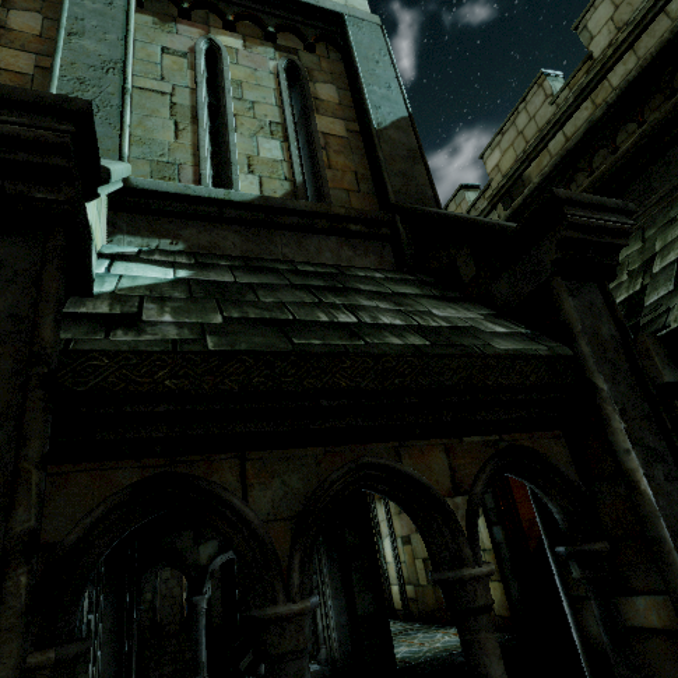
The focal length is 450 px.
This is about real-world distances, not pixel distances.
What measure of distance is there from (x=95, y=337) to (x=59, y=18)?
169 inches

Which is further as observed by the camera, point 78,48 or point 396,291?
point 78,48

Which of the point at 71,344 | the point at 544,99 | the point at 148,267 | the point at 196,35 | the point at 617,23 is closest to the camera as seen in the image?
the point at 71,344

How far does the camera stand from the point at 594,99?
8453 mm

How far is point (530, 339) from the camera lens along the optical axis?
288 centimetres

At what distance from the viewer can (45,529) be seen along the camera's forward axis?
1702 mm

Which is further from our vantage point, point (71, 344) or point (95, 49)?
point (95, 49)

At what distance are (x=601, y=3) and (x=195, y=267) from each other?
9.45 meters

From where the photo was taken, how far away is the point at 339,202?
4.95 metres

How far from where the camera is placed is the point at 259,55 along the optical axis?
5.73 metres

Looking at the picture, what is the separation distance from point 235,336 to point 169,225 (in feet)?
7.71

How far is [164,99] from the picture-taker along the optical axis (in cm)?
480

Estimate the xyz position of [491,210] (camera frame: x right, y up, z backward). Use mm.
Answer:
(3624, 3026, -10909)

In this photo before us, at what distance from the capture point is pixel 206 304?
8.33ft

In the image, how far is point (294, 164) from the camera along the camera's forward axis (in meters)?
4.92

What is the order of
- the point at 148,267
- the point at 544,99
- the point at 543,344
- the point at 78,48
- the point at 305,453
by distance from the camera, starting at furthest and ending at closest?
the point at 544,99, the point at 78,48, the point at 148,267, the point at 543,344, the point at 305,453

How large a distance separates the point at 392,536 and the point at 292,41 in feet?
40.2

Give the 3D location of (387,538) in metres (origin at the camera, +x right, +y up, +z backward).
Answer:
(1.48, -6.15, -13.31)

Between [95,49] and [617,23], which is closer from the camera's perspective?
[95,49]

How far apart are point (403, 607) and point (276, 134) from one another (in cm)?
1247

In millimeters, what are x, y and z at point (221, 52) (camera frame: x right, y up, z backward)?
(-1372, 3311, -5438)

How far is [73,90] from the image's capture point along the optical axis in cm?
412

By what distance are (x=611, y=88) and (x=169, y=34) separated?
24.0 ft
